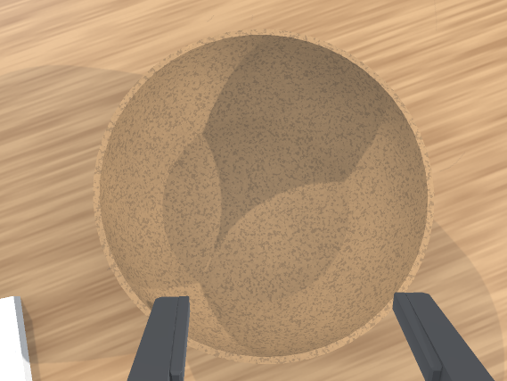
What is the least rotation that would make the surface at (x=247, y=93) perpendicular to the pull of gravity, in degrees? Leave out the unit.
53
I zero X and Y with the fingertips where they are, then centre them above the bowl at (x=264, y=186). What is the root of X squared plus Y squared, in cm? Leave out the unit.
3
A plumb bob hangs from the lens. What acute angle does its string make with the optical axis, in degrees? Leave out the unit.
13
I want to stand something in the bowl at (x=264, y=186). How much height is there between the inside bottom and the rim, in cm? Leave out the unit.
3
